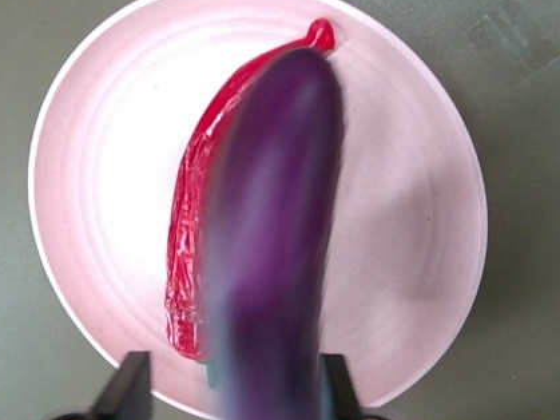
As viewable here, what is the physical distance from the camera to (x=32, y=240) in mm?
272

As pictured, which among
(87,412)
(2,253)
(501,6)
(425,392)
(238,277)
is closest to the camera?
(87,412)

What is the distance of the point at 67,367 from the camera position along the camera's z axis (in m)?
0.293

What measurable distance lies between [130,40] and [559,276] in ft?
0.668

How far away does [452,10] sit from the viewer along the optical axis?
0.196 metres

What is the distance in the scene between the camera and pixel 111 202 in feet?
0.804

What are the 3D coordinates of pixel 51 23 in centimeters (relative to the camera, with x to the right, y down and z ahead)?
(-10.6, -8.7, 23.3)

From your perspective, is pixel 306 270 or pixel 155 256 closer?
pixel 306 270

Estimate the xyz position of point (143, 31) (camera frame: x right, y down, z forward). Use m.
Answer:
(-0.057, -0.074, 0.209)

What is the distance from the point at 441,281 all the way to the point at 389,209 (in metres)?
0.036

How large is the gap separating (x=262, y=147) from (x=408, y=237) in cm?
8.3

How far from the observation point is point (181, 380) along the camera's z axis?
0.846ft

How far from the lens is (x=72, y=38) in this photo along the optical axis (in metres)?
0.233

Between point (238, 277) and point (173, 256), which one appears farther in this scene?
point (173, 256)

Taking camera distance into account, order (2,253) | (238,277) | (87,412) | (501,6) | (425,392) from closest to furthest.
(87,412), (238,277), (501,6), (425,392), (2,253)

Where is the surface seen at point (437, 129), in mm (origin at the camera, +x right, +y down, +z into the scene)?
(60, -31, 198)

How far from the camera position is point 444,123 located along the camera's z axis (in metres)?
0.194

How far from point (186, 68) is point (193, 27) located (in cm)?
1.8

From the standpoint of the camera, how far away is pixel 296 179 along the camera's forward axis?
17.4cm

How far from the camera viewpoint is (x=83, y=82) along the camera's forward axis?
0.721ft

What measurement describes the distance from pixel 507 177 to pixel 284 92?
0.099 metres

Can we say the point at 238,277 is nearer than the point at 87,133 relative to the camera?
Yes

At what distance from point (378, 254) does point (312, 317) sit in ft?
0.215
